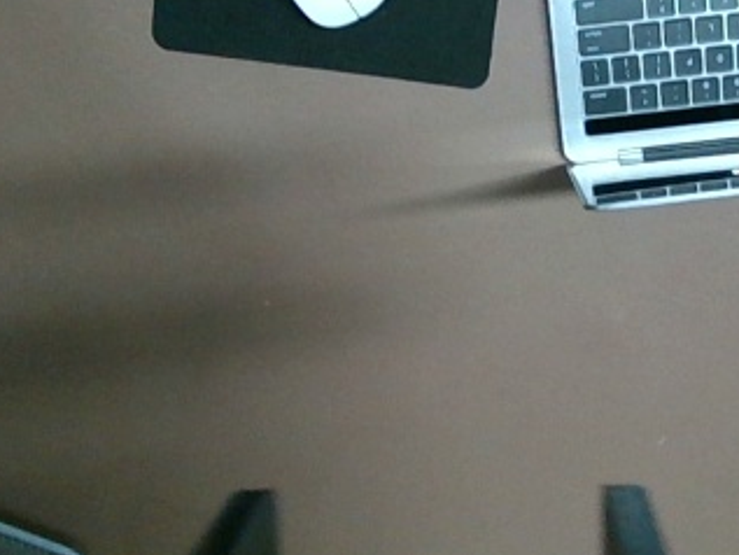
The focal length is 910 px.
For this image, is pixel (544,22) less than 70 centimeters away from the camera?
yes
Estimate the camera's range to pixel (728,19). A rough figure will do. Answer in a sentence.
I'd say 50 centimeters.
Tell me the distance from the camera to pixel (518,136). A rough figure will do. Tell me briefly.
Approximately 55 centimeters.
